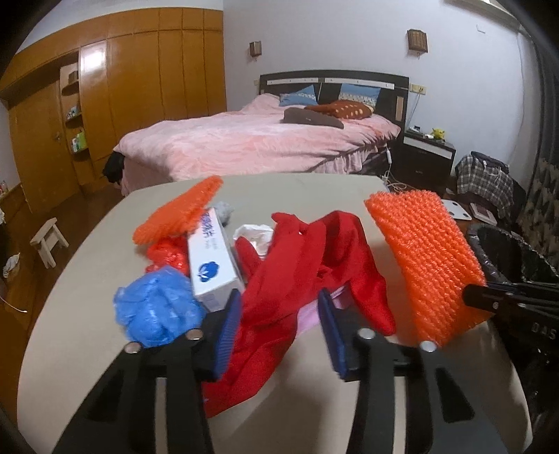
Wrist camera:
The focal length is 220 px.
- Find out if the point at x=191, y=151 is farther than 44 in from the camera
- No
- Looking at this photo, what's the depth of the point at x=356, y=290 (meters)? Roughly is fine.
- 0.16 m
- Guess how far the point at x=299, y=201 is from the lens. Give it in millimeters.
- 329 mm
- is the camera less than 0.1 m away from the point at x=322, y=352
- No
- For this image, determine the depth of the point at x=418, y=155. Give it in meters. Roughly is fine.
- 1.42 m
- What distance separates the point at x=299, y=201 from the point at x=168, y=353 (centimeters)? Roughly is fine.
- 29 cm
